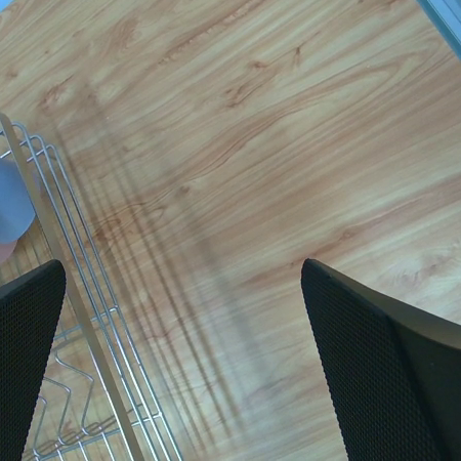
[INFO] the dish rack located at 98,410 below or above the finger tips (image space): Below.
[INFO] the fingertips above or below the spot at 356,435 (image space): Above.
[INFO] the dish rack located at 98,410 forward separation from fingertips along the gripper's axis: 1.3 inches.
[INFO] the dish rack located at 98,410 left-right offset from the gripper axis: 3.6 inches to the left.
